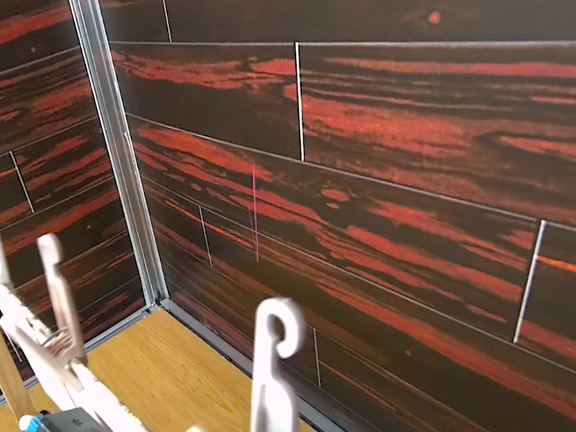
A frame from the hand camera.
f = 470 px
What distance is pixel (67, 32) from the camera at? (Unit: cm)
Answer:
Approx. 76.8 centimeters
pixel (355, 11) further from lens than pixel (340, 159)
Reply YES or NO.
Answer:
NO
Give me the depth of pixel (220, 301). (Unit: cm)
Answer:
Approx. 83.3 centimeters
Where along the depth axis is pixel (394, 48), counting from the camera? (Unit: cm)
Answer:
Approx. 43.1 centimeters
Pixel (462, 243) and pixel (351, 405): which one is nearer to the camera?
Answer:
Pixel (462, 243)
